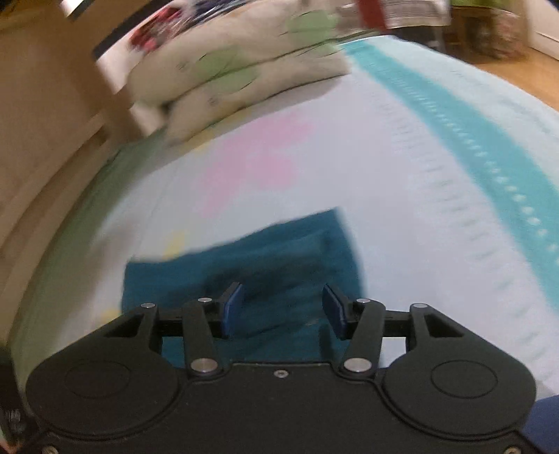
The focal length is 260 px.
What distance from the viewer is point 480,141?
0.251 m

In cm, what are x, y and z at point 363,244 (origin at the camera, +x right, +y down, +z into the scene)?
(7.9, 0.8, 24.8)

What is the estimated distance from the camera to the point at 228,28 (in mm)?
481

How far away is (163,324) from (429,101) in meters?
0.480

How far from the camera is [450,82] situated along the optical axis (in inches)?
14.65

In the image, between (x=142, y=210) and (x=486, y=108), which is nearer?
(x=486, y=108)

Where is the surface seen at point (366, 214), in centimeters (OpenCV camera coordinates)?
(8.9, -2.4, 26.9)

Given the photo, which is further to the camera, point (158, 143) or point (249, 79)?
point (158, 143)

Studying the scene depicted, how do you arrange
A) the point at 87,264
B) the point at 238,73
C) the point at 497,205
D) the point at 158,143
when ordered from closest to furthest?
1. the point at 497,205
2. the point at 87,264
3. the point at 238,73
4. the point at 158,143

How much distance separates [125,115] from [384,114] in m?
1.233

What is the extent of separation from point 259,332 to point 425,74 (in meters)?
0.590

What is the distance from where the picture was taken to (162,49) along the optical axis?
1.668 ft

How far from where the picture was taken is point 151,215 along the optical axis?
0.479 meters

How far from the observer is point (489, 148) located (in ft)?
0.781

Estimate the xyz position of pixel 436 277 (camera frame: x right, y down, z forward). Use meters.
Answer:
(0.131, 0.035, 0.195)

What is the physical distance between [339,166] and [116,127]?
49.16 inches

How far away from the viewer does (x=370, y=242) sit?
0.810ft

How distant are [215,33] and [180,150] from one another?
1.125 ft

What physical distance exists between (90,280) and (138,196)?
0.822 ft

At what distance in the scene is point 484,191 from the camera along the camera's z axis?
0.696 feet

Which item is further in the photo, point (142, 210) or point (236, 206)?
point (142, 210)

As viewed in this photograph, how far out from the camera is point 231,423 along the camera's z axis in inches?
1.61

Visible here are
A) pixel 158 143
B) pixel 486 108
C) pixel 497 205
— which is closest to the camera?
pixel 497 205
